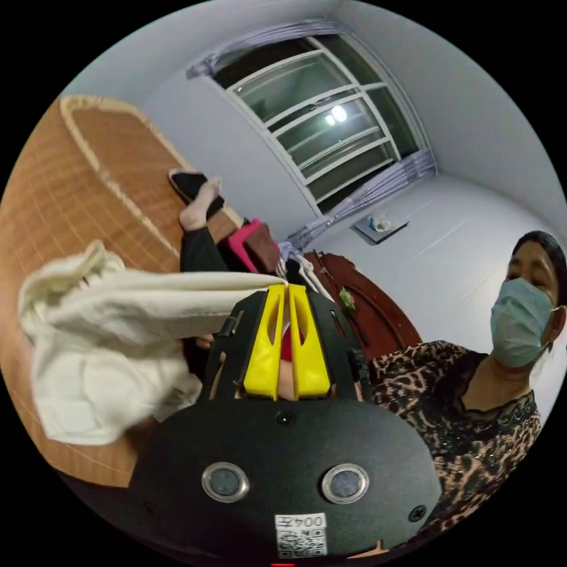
Estimate depth: the spot at (x=387, y=191). Reply in plain English.
The camera is 224 cm from the spot at (x=387, y=191).

Let me check the distance from the spot at (x=330, y=238) to the spot at (x=387, y=191). Reply in plain English.
About 136 cm, straight-line.

Which object has the greater depth, the spot at (x=311, y=248) or the spot at (x=271, y=166)? Reply in plain English.
The farther one is the spot at (x=311, y=248).

Does the spot at (x=330, y=238) sit beyond the 500 cm mark from the camera? Yes or no?
No.

